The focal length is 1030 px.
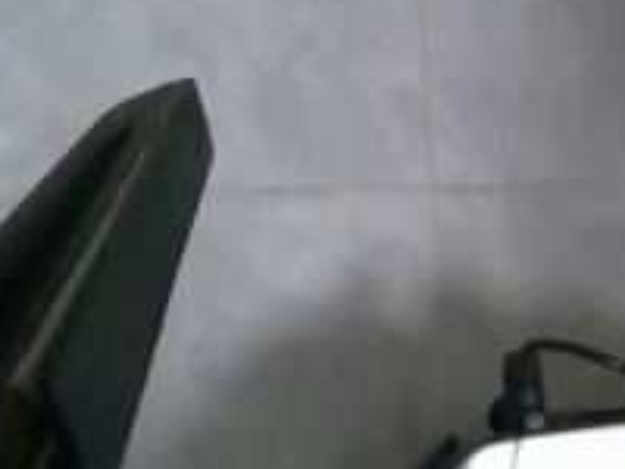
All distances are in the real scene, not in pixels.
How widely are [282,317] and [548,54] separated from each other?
318 millimetres

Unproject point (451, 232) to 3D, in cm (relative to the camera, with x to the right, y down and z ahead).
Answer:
(11.4, -0.1, 81.1)

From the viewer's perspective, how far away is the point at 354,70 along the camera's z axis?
0.838 metres

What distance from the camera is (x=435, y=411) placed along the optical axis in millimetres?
777

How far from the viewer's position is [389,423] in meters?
0.773

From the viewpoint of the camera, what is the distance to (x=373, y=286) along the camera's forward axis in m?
0.796

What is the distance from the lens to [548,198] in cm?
82.5

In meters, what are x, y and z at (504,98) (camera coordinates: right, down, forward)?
(0.164, -0.115, 0.843)

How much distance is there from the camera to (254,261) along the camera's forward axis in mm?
794

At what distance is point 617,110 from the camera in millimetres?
849

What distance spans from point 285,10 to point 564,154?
10.21 inches

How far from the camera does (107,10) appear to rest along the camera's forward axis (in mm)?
828

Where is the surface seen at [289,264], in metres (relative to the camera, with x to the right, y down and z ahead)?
(-0.013, 0.022, 0.795)

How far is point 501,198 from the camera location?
822 millimetres
